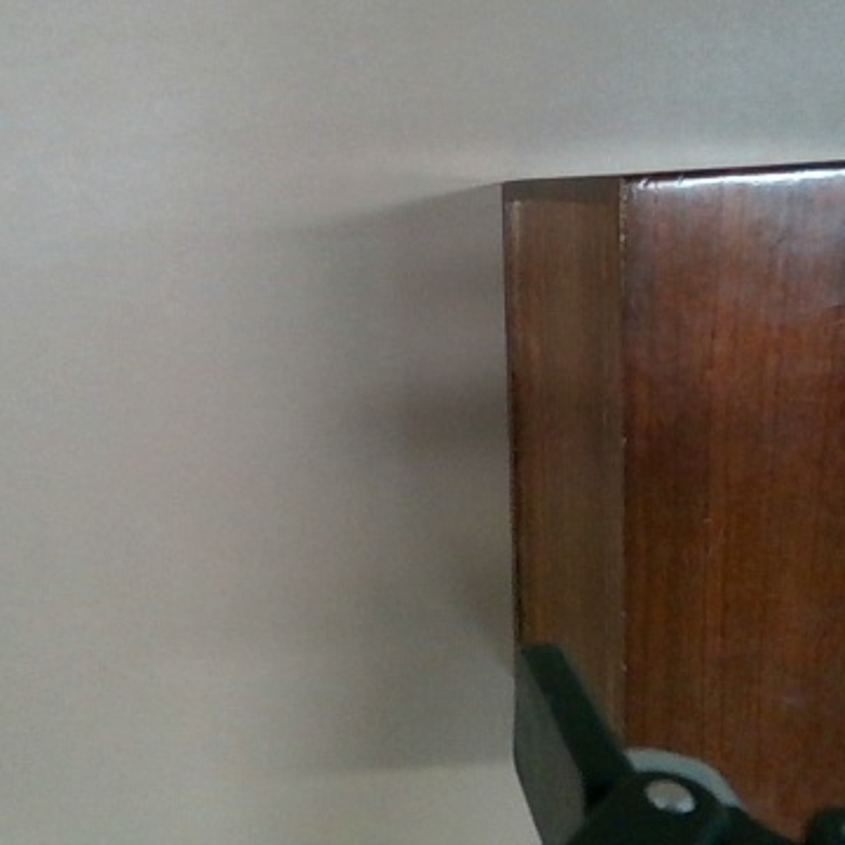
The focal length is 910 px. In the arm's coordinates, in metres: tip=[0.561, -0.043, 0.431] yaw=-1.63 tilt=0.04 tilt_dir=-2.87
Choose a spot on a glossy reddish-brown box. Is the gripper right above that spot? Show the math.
Glossy reddish-brown box: at (780, 386)
Where the gripper would land: (281, 358)
Offset right in the picture ≈ 0.218 m
Offset up in the picture ≈ 0.013 m, ignoring height (the point only appears below the landing spot because of the viewpoint)
Picture right, in the arm's axes = (cos(yaw), sin(yaw)) = (cos(-1.63), sin(-1.63)) = (-0.059, -0.998)
Picture up, in the arm's axes = (-sin(yaw), cos(yaw)) = (0.998, -0.059)
Move = offset right × picture right + offset up × picture up = 0.218 × (-0.059, -0.998) + 0.013 × (0.998, -0.059) = (0.000, -0.218) m
Target = tip + move = (0.561, -0.043) + (0.000, -0.218) = (0.561, -0.261) m
Distance to move = √(0.000² + (-0.218)²) = 0.218 m
Lined up (within 0.02 m)? 0.218 ≥ 0.02, so no
